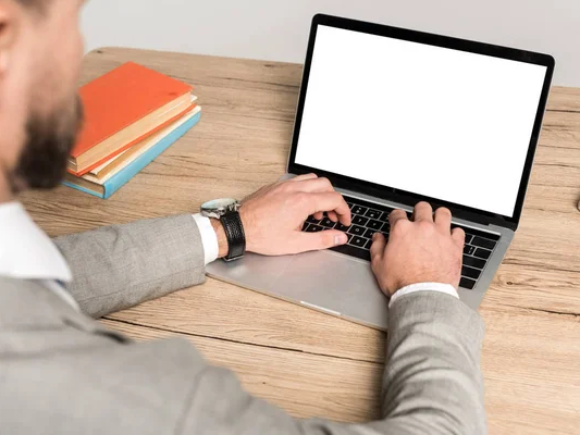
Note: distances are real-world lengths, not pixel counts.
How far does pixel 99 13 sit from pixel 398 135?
2.70 metres

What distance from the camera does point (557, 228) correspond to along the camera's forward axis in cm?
137

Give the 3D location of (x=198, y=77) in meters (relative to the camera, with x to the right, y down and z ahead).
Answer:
(-0.20, -0.31, 1.83)

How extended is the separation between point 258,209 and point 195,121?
40 cm

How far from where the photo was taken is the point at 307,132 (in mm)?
1494

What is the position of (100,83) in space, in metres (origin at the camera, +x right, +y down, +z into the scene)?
(-0.38, -0.27, 1.65)

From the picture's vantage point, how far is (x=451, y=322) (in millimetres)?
1078

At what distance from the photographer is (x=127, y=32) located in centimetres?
379

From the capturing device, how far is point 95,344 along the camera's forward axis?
2.50ft

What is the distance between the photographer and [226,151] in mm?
1587

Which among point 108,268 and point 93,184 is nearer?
point 108,268

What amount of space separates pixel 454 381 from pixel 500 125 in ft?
1.68

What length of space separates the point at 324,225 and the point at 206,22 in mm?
2522

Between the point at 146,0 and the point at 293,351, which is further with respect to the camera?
the point at 146,0

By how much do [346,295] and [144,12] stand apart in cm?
282

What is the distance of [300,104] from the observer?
1.49m

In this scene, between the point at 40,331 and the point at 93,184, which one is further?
the point at 93,184

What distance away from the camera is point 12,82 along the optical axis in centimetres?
73

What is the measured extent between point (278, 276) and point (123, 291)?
233 millimetres

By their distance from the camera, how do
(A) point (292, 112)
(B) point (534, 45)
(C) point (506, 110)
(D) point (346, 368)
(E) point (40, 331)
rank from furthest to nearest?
1. (B) point (534, 45)
2. (A) point (292, 112)
3. (C) point (506, 110)
4. (D) point (346, 368)
5. (E) point (40, 331)

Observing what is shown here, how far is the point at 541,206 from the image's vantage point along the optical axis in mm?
1424

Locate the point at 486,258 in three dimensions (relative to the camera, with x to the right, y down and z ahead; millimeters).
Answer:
(309, 64, 1292)

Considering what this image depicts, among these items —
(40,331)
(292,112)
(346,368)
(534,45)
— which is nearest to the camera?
(40,331)
